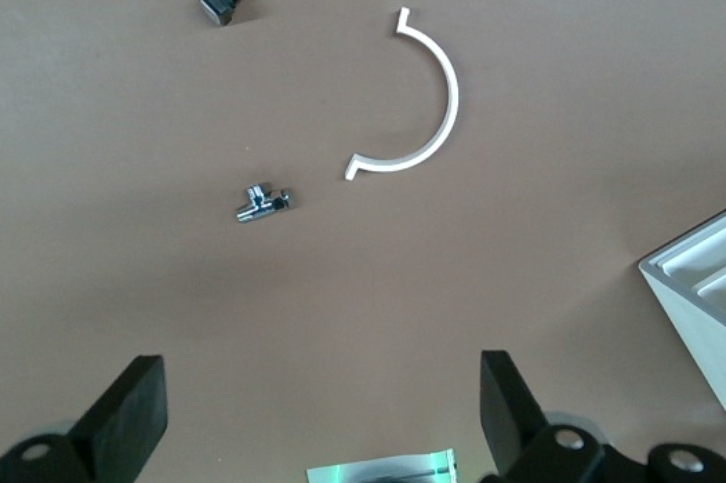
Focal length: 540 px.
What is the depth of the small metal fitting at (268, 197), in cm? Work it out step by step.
Physical span ≈ 5.4 cm
Opposite edges: (243, 206), (286, 191)
Span in the image = √((286 - 243)² + (206 - 191)²) = 46 px
Distance = focal length × physical span / span in the image = 540 × 5.4 / 46 = 63.4 cm
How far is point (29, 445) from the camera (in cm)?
10.5
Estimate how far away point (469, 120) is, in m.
0.600
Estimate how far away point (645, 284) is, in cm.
63.8
